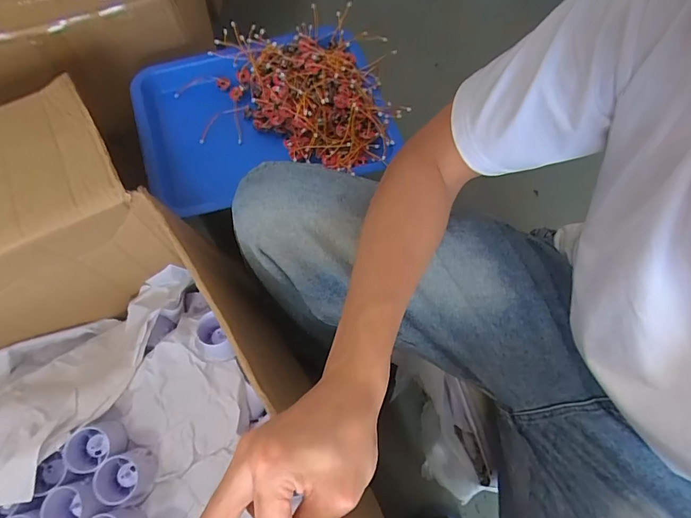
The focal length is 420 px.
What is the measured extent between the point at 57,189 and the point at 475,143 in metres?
0.41

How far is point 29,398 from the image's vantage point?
0.54 metres

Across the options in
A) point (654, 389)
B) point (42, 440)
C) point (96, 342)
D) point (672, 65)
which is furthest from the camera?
point (96, 342)

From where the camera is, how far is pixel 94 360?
59.0 centimetres

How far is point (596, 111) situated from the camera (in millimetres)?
275

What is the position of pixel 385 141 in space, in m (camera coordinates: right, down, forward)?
(0.056, -0.163, 0.580)

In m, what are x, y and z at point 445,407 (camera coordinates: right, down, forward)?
(0.144, 0.213, 0.597)

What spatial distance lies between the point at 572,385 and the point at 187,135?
562mm

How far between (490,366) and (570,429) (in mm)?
93

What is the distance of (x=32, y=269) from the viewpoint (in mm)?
464

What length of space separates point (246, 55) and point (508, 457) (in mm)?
634

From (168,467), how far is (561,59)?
0.60 metres

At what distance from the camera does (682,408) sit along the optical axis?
28.7 cm

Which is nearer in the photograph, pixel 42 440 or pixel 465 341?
pixel 465 341

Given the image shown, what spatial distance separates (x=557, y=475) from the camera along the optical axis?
40.6cm

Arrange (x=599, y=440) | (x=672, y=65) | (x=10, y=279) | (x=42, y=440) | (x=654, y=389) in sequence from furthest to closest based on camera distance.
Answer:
(x=42, y=440) > (x=10, y=279) > (x=599, y=440) > (x=654, y=389) > (x=672, y=65)

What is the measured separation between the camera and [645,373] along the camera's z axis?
314 millimetres

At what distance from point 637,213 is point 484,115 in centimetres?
12.9

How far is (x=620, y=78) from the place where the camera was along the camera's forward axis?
0.25m

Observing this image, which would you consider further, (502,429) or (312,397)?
(502,429)

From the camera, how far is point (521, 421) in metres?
0.44

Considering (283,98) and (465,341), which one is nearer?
(465,341)

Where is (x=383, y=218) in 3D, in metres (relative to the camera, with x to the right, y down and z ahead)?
(0.034, -0.036, 0.371)
